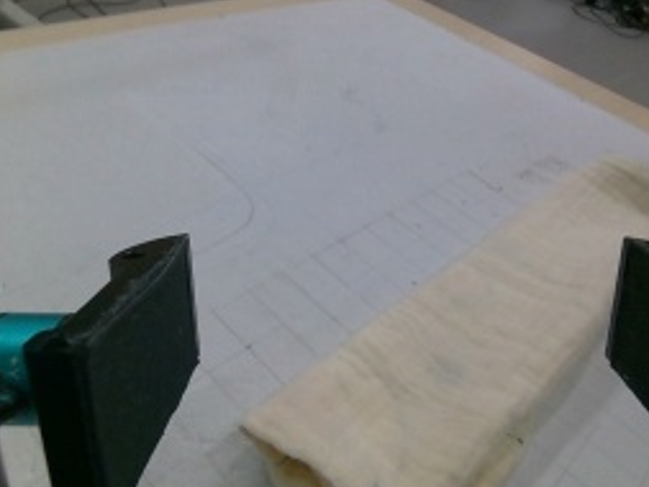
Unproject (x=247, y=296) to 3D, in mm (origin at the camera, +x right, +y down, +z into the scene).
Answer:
(-34, 23, 249)

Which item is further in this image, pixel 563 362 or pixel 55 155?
pixel 55 155

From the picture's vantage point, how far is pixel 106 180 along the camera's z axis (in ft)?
0.964

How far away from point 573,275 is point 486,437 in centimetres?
11.0

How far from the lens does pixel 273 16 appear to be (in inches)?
19.42

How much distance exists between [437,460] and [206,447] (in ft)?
0.261

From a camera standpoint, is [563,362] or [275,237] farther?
[275,237]

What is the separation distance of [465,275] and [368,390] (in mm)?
79

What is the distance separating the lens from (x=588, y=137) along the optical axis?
42.0 centimetres

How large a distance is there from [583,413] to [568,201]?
140 millimetres

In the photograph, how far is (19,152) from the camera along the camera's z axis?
0.299 m

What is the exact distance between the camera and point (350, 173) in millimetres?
332

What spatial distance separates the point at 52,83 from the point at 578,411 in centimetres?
34.9

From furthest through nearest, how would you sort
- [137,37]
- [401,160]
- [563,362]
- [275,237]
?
[137,37], [401,160], [275,237], [563,362]

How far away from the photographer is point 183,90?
37.4 cm

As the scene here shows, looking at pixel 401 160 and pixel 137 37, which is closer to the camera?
pixel 401 160

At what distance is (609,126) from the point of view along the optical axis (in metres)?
0.439

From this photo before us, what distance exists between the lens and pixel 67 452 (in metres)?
0.068

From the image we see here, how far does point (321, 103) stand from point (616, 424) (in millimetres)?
268

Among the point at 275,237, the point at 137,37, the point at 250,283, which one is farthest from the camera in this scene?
the point at 137,37

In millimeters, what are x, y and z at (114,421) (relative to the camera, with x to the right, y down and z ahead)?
(-27, 23, 72)

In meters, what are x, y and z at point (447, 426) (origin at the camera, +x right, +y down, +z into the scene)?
(0.043, 0.065, 0.194)

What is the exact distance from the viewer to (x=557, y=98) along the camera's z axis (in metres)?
0.467
